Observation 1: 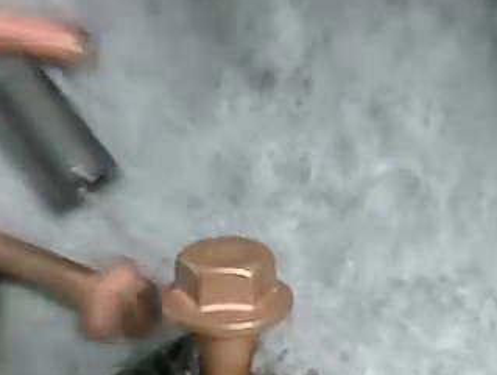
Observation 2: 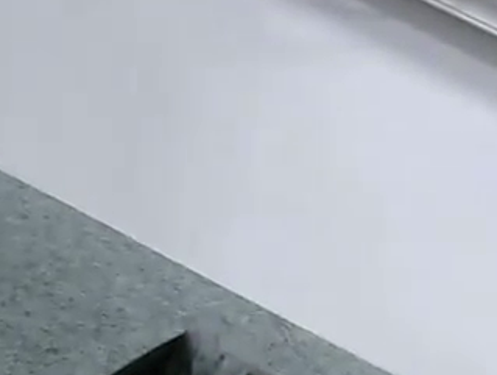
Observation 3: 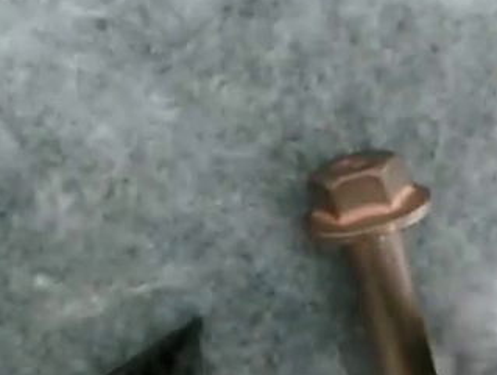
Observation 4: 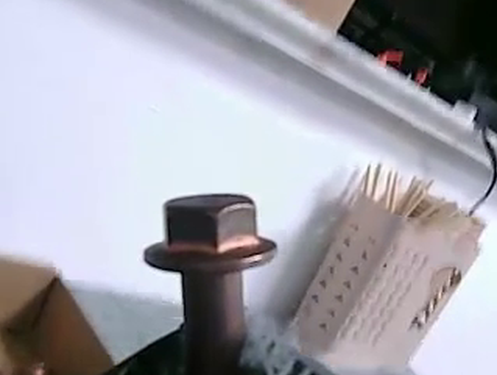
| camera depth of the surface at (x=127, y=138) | 53.0 centimeters. |
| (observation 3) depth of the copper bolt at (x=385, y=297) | 11.9 centimeters. |
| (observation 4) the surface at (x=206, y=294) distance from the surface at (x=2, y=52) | 38.2 centimeters. |
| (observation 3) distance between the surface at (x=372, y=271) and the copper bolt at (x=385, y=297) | 0.5 centimeters. |
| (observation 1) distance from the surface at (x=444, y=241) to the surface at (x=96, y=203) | 8.3 centimeters. |
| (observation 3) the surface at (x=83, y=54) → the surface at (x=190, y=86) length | 1.8 centimeters. |
